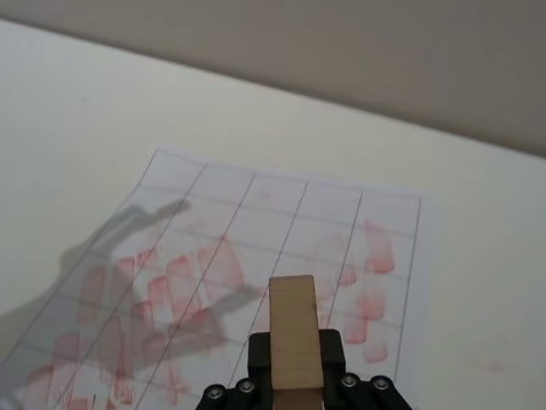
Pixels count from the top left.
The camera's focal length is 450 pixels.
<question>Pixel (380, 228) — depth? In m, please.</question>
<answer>0.315 m</answer>
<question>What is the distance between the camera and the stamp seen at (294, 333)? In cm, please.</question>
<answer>16.5 cm</answer>
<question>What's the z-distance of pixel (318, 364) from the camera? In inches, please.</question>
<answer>6.1 in</answer>
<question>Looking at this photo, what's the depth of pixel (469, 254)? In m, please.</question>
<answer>0.295 m</answer>
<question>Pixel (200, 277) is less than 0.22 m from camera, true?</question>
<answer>Nope</answer>
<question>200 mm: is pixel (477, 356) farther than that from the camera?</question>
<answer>Yep</answer>
